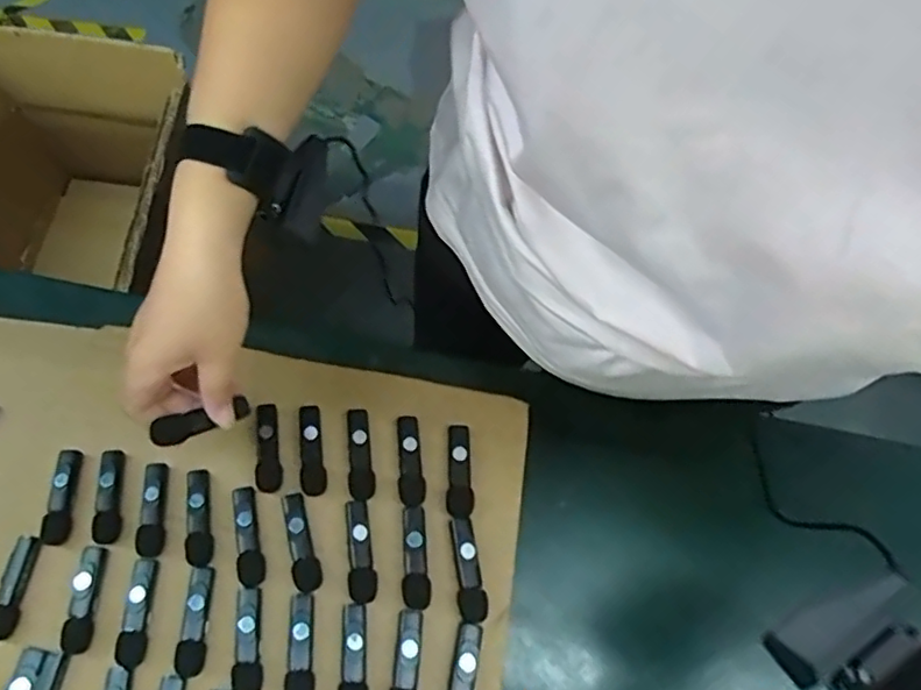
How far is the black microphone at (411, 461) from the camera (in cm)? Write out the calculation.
Edge pixels: (410, 416), (412, 507)
Actual span across the line of sight: about 6.6 cm
Span in pixels = sqrt((412 - 410)^2 + (507 - 416)^2) = 91 px
Focal length: about 680 px
Depth = focal length * actual span / span in pixels = 680 * 6.6 / 91 = 49.3 cm
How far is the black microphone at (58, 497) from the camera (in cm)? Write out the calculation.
Edge pixels: (70, 449), (53, 545)
Actual span across the line of sight: about 7.0 cm
Span in pixels = sqrt((70 - 53)^2 + (545 - 449)^2) = 97 px
Depth = focal length * actual span / span in pixels = 680 * 7.0 / 97 = 49.1 cm
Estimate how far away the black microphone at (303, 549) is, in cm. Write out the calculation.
Edge pixels: (290, 494), (310, 592)
Actual span across the line of sight: about 6.9 cm
Span in pixels = sqrt((310 - 290)^2 + (592 - 494)^2) = 100 px
Depth = focal length * actual span / span in pixels = 680 * 6.9 / 100 = 46.9 cm
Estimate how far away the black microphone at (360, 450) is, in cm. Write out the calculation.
Edge pixels: (360, 409), (362, 502)
Actual span across the line of sight: about 6.8 cm
Span in pixels = sqrt((362 - 360)^2 + (502 - 409)^2) = 93 px
Depth = focal length * actual span / span in pixels = 680 * 6.8 / 93 = 49.7 cm
